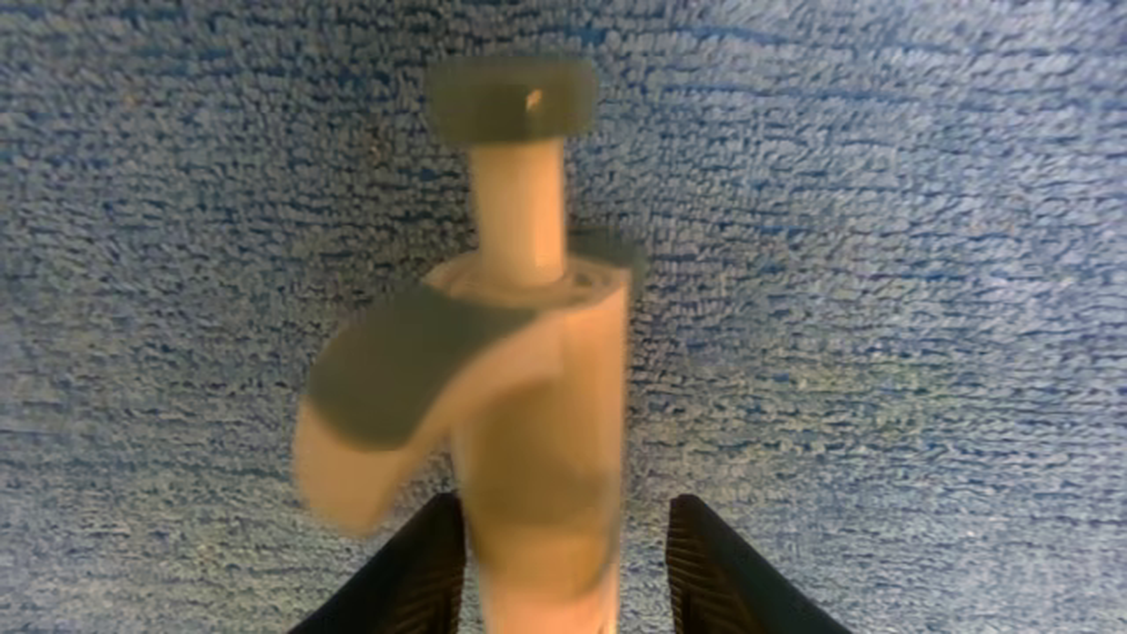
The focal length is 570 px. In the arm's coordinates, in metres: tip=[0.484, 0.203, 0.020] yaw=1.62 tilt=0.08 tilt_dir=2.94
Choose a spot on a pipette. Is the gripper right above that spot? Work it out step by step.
Pipette: at (536, 439)
Where the gripper would land: (553, 529)
Gap right in the image ≈ -0.003 m
Gap up in the image ≈ 0.017 m
Image right, in the arm's axes = (cos(yaw), sin(yaw)) = (cos(1.62), sin(1.62)) = (-0.049, 0.999)
Image up, in the arm's axes = (-sin(yaw), cos(yaw)) = (-0.999, -0.049)
Move = gap right × image right + gap up × image up = -0.003 × (-0.049, 0.999) + 0.017 × (-0.999, -0.049) = (-0.017, -0.004) m
Goal = tip + move = (0.484, 0.203) + (-0.017, -0.004) = (0.467, 0.199) m
Length of the move = √((-0.017)² + (-0.004)²) = 0.017 m
Lined up (within 0.02 m)? 0.017 < 0.02, so yes
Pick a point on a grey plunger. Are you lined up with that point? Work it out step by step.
Grey plunger: at (513, 97)
Where the gripper would land: (553, 529)
Gap right in the image ≈ -0.006 m
Gap up in the image ≈ 0.068 m
Image right, in the arm's axes = (cos(yaw), sin(yaw)) = (cos(1.62), sin(1.62)) = (-0.049, 0.999)
Image up, in the arm's axes = (-sin(yaw), cos(yaw)) = (-0.999, -0.049)
Move = gap right × image right + gap up × image up = -0.006 × (-0.049, 0.999) + 0.068 × (-0.999, -0.049) = (-0.068, -0.009) m
Goal = tip + move = (0.484, 0.203) + (-0.068, -0.009) = (0.416, 0.194) m
Length of the move = √((-0.068)² + (-0.009)²) = 0.069 m
Lined up (within 0.02 m)? 0.069 ≥ 0.02, so no
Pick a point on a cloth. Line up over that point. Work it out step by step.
Cloth: at (916, 265)
Where the gripper would land: (553, 529)
Gap right in the image ≈ 0.064 m
Gap up in the image ≈ 0.040 m
Image right, in the arm's axes = (cos(yaw), sin(yaw)) = (cos(1.62), sin(1.62)) = (-0.049, 0.999)
Image up, in the arm's axes = (-sin(yaw), cos(yaw)) = (-0.999, -0.049)
Move = gap right × image right + gap up × image up = 0.064 × (-0.049, 0.999) + 0.040 × (-0.999, -0.049) = (-0.043, 0.062) m
Goal = tip + move = (0.484, 0.203) + (-0.043, 0.062) = (0.441, 0.265) m
Length of the move = √((-0.043)² + 0.062²) = 0.075 m
Lined up to begin with (within 0.02 m)? 0.075 ≥ 0.02, so no
